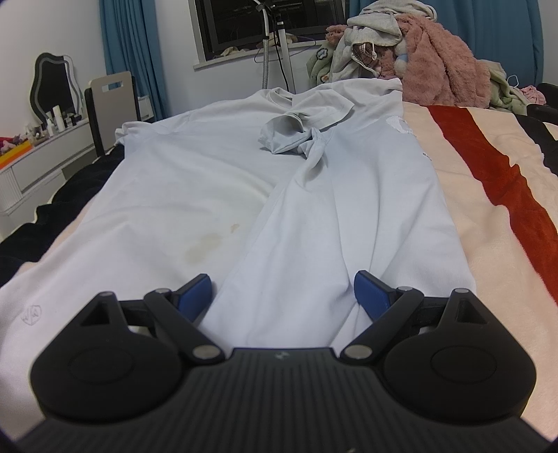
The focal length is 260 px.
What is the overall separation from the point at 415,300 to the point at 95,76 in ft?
6.75

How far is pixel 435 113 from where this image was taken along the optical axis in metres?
0.37

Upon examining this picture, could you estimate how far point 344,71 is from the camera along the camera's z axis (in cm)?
94.3

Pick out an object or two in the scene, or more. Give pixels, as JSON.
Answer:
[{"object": "mirror", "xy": [52, 87]}, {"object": "dresser", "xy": [42, 157]}]

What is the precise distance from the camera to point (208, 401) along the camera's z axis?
44mm

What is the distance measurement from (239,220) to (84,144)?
4.096ft

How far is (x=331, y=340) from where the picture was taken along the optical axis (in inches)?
4.59

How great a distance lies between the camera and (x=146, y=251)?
173mm

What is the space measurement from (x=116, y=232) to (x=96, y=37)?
2005 millimetres

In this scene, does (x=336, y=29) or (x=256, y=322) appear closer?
(x=256, y=322)

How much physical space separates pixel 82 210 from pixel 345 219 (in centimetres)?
30.4

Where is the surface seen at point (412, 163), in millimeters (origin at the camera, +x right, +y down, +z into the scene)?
(117, -47, 212)

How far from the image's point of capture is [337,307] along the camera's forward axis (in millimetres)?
130

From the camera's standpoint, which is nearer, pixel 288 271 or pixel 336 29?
pixel 288 271

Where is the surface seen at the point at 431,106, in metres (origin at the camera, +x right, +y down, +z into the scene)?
(0.281, -0.208, 0.402)

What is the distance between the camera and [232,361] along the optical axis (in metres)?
0.06

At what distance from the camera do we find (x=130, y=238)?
0.593ft

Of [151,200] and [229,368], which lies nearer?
[229,368]
